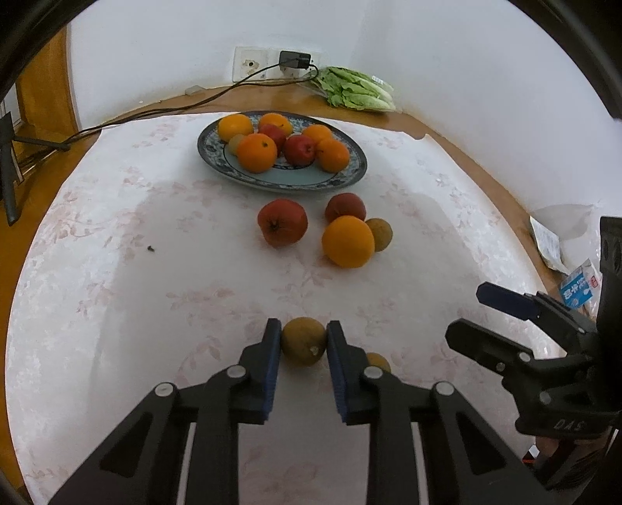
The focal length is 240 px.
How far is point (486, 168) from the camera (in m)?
0.462
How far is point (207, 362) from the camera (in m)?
0.111
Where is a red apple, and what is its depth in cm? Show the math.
Pixel: (283, 223)
Opposite edges: (262, 231), (305, 212)
Apparent size = √((305 - 262)² + (231 - 212)²) = 47 px
Actual size ≈ 3.0 cm
Depth = focal length × actual size / apparent size = 240 × 3.0 / 47 = 15.3 cm
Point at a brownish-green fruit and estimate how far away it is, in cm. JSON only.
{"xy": [303, 339], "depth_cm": 10.8}
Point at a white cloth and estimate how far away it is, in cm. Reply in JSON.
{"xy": [111, 318], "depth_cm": 10.7}
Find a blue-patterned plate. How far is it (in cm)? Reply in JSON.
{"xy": [283, 178], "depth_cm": 20.3}
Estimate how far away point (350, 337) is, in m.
0.138
